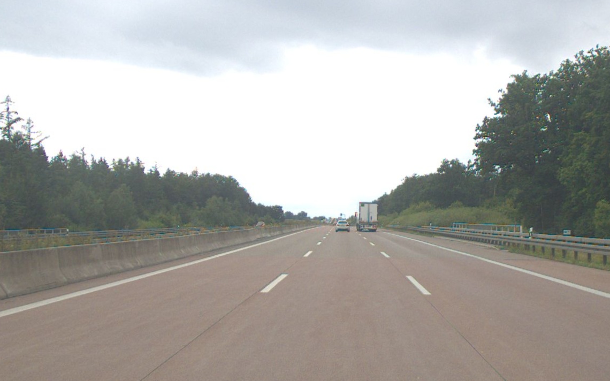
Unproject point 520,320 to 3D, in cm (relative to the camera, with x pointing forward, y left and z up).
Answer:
(1330, -338, -195)

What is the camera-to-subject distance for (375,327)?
41.0ft

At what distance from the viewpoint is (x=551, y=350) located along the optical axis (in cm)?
1019

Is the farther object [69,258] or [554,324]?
[69,258]

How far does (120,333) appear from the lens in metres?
11.7

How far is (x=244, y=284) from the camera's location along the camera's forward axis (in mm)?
20570

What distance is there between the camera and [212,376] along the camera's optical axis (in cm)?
855

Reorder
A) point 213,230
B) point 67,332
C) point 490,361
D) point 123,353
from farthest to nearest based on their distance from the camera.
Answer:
point 213,230
point 67,332
point 123,353
point 490,361

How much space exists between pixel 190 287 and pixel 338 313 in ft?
20.3

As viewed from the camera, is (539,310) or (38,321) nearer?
(38,321)

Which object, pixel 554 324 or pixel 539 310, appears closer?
pixel 554 324

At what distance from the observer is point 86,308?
14986 mm

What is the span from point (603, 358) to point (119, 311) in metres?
8.07

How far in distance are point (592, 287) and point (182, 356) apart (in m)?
12.9

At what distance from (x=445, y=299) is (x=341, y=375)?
8573 mm

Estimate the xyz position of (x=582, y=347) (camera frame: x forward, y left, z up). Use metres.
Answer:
(10.50, -3.46, -1.86)

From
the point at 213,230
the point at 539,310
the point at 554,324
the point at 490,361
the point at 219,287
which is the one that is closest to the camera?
the point at 490,361

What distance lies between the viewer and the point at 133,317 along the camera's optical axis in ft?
44.9

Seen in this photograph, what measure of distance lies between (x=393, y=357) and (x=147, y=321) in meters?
4.76

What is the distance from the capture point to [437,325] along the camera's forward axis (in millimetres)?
12676

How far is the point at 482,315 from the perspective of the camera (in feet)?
45.8

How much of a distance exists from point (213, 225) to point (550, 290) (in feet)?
99.8

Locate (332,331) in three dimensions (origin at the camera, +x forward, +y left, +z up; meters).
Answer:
(12.01, -0.38, -1.88)
